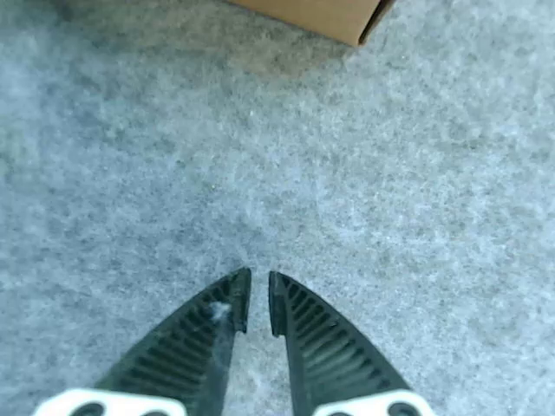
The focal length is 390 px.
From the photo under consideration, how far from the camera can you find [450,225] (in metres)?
0.143

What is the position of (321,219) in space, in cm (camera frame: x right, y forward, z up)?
(1.2, 13.7, -0.4)

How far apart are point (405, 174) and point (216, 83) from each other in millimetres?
75

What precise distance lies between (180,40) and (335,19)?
5.4 centimetres

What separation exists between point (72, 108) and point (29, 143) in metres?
0.018

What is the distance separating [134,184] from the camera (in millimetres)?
131

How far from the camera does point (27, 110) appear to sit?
0.428 feet

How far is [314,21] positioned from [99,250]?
0.352ft

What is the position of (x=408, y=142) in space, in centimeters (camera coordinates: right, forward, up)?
(4.4, 14.4, 2.4)

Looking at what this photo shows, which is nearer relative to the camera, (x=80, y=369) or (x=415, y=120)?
(x=80, y=369)

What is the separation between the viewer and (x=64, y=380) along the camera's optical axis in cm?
12.2

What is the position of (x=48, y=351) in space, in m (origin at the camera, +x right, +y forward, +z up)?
(-0.075, 0.123, -0.045)

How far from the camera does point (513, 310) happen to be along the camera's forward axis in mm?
142

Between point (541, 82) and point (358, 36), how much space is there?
0.075 meters

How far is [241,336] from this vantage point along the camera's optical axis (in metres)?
0.128

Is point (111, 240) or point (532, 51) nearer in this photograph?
point (111, 240)

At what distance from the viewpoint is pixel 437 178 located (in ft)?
0.471

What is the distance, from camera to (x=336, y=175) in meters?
0.139

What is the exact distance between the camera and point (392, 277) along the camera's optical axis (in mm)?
138

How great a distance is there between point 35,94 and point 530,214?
0.590ft
